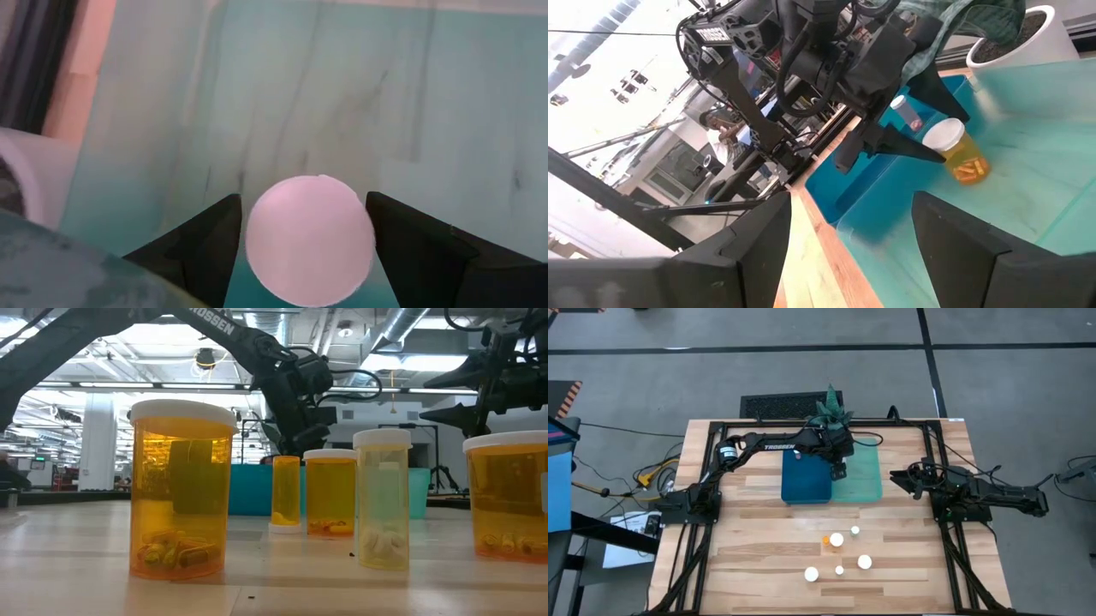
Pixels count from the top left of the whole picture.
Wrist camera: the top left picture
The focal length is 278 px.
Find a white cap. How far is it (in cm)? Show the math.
Pixel: (310, 240)
Opposite edges: (245, 249), (374, 233)
Apparent span = √((374 - 245)² + (249 - 233)²) = 130 px
True span ≈ 4.5 cm
Distance from the camera = focal length · true span / apparent span = 278 · 4.5 / 130 = 9.6 cm
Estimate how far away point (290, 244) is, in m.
0.097
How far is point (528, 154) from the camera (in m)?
0.153
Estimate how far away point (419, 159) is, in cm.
16.0
